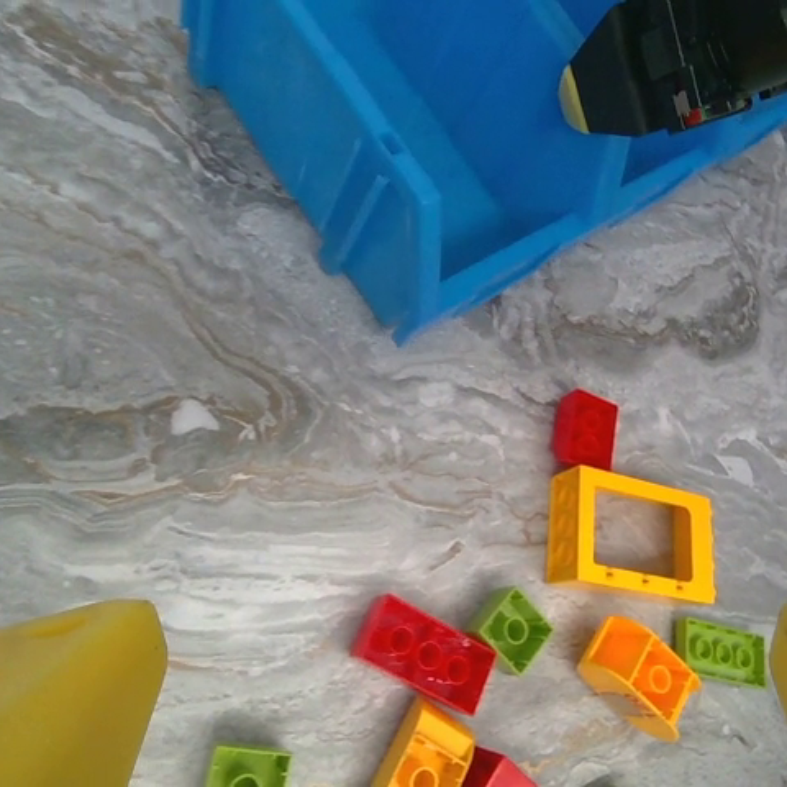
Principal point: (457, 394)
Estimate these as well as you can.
1. Suppose the camera sits at the origin with axes x forward, y right, z up. Where, in inches, is the small green square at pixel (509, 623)?
(13.2, 1.1, -4.7)
